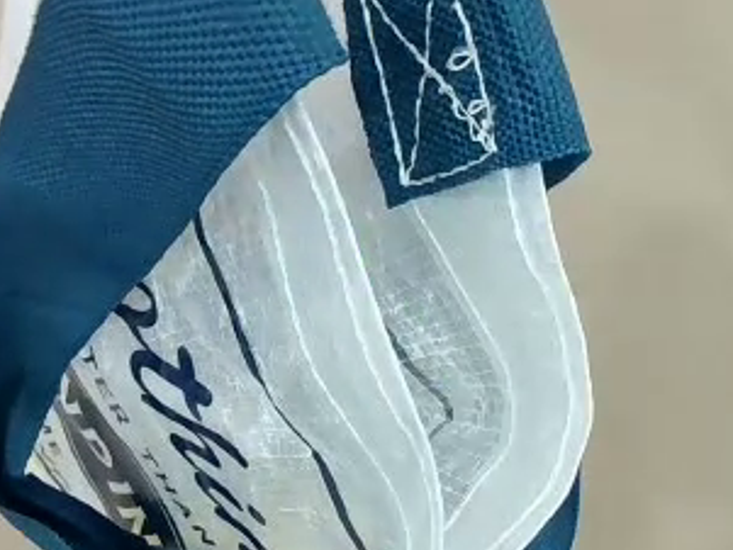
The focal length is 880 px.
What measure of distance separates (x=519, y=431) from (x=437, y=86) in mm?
47

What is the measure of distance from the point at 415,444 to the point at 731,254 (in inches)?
14.46

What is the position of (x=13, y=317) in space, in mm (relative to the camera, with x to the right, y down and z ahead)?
(-61, 7, 144)

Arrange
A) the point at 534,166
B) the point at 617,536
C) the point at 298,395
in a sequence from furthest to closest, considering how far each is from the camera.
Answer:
the point at 617,536, the point at 298,395, the point at 534,166

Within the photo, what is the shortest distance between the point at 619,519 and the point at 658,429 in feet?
0.161

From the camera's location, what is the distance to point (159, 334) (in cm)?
14.1

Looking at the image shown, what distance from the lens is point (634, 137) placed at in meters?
0.422

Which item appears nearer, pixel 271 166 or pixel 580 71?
pixel 271 166

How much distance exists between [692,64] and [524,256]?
373mm

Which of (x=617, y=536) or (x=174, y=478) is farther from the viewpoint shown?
(x=617, y=536)

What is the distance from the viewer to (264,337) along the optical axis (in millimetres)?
127

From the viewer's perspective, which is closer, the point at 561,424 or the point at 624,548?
the point at 561,424

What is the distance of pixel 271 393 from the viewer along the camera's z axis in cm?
13.3

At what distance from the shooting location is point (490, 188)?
4.24 inches

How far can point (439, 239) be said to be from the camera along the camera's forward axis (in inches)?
4.47

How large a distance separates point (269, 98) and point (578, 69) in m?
0.348

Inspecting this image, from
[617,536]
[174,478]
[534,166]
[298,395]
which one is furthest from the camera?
[617,536]

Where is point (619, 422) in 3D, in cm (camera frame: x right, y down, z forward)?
(12.3, 7.1, 41.1)

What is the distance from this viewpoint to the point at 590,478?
0.405 meters

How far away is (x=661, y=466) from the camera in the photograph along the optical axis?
1.365ft

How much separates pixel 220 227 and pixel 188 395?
3.7 centimetres

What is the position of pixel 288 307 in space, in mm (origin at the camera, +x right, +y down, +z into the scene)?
(-11, 4, 121)

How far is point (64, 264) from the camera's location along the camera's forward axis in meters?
0.130
